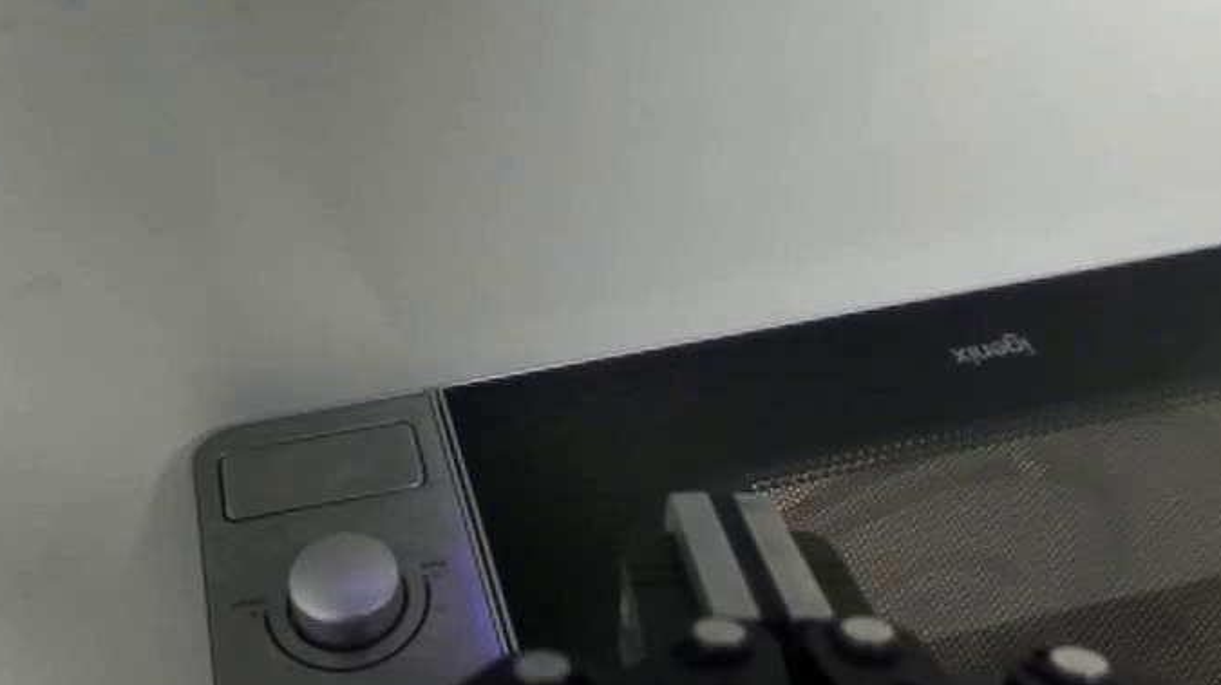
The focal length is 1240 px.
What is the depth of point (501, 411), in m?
0.39
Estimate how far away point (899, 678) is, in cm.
12.1
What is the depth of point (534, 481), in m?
0.36
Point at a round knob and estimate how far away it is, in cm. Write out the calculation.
Location: (346, 599)
Edges: (345, 534), (345, 649)
Size in the image = 649 - 534 = 115 px
Physical size ≈ 3.1 cm
Distance = focal length * physical size / size in the image = 1240 * 3.1 / 115 = 33.4 cm
